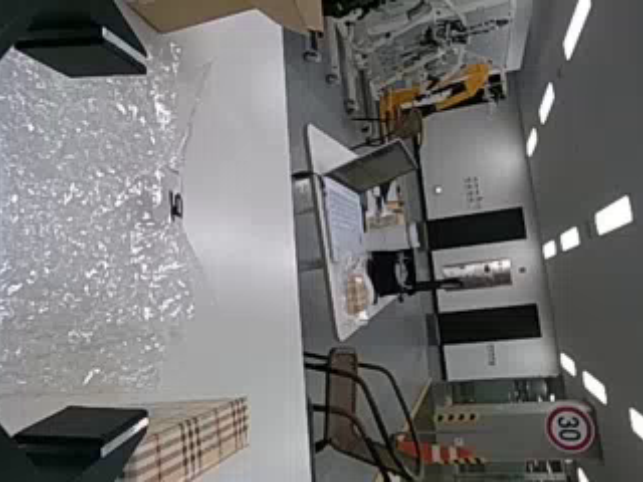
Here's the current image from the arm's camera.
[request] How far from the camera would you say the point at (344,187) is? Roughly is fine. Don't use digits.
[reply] one hundred thirty-seven centimetres
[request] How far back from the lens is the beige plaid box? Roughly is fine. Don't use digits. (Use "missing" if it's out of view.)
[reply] twenty-five centimetres
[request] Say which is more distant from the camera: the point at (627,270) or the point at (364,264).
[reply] the point at (627,270)
